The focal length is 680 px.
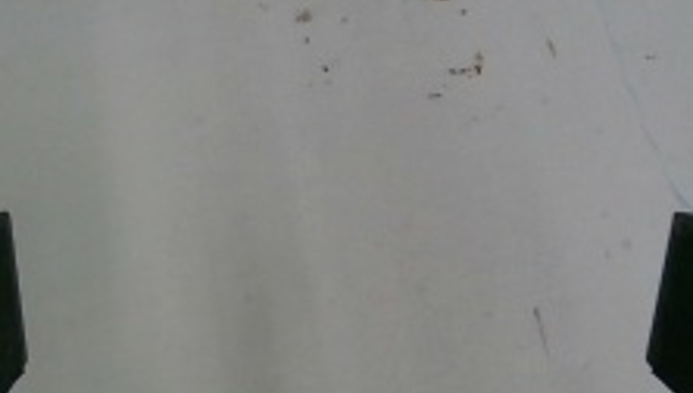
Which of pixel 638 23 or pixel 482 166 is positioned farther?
pixel 638 23

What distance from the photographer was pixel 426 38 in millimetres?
261

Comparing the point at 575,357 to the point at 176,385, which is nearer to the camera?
the point at 176,385

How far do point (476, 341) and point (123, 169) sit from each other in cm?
13.3

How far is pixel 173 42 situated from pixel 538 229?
0.484 ft

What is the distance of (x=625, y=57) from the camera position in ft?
0.892

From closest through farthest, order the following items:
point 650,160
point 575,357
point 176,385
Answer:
point 176,385 < point 575,357 < point 650,160

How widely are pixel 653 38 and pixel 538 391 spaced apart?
14.5 cm

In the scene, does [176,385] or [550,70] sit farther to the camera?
[550,70]

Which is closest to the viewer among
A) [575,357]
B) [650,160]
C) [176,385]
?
[176,385]

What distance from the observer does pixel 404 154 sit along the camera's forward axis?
0.810 feet

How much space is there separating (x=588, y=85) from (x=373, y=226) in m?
0.101

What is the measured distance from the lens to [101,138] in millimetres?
231

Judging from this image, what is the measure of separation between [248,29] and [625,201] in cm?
15.1

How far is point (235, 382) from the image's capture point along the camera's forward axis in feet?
0.709

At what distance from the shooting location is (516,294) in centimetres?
23.9

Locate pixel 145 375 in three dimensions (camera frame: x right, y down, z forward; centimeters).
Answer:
(-6.5, 5.8, 21.2)

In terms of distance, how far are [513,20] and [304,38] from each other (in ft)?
0.268

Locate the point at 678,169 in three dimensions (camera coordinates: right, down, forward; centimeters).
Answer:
(12.1, -1.0, 26.2)

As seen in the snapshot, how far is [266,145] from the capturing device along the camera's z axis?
0.240 meters

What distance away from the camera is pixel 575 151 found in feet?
0.845

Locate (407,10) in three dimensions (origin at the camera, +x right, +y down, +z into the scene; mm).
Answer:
(22, -71, 263)

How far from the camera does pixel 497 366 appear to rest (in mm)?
231
